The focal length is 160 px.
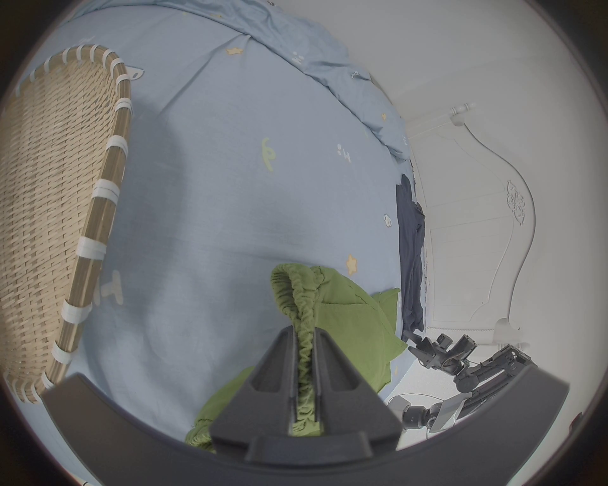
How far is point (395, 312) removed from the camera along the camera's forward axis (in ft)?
1.262

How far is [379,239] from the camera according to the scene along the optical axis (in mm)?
383

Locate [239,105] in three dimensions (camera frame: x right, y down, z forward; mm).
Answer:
(-88, -190, 175)

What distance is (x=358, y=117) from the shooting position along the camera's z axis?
17.24 inches

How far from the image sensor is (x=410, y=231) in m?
0.541

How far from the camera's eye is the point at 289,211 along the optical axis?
0.210m

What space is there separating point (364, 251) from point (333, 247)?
3.82 inches

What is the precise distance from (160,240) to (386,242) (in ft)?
1.502

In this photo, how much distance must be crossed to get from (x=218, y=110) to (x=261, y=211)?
144 millimetres

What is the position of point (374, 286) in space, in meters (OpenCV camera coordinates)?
(0.157, 0.096, 0.341)

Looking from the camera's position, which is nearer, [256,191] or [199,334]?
[199,334]

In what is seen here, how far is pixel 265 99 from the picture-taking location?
204mm

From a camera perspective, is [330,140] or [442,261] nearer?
[330,140]

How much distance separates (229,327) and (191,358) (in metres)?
0.048

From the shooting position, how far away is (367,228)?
1.142 feet

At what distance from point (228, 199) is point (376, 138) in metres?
0.604

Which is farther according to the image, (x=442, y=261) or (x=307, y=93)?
(x=442, y=261)

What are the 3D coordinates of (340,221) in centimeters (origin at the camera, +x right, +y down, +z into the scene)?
(6.5, -3.9, 28.3)

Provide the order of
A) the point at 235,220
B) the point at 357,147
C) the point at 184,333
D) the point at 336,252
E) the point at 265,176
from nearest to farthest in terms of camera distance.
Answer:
1. the point at 184,333
2. the point at 235,220
3. the point at 265,176
4. the point at 336,252
5. the point at 357,147

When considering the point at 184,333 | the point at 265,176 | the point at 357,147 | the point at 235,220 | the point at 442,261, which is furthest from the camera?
the point at 442,261

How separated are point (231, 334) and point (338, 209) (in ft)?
0.804

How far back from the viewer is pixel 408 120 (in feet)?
3.185

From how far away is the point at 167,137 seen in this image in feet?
0.383
